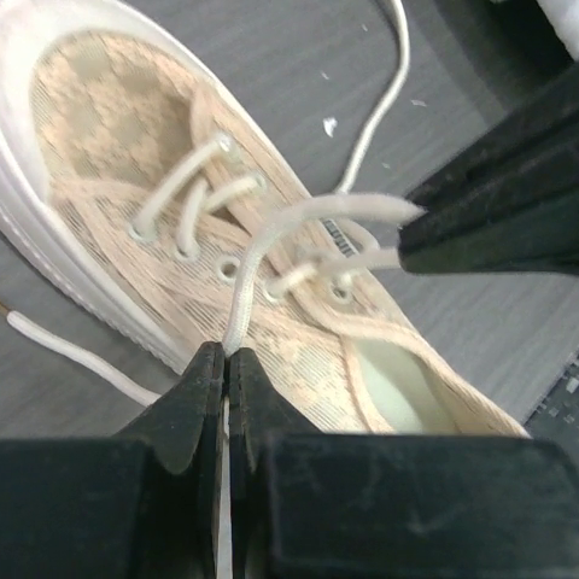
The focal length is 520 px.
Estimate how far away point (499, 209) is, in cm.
8.6
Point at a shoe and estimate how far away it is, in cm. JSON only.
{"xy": [92, 145], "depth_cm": 17.5}
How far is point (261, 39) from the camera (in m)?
0.255
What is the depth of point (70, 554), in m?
0.030
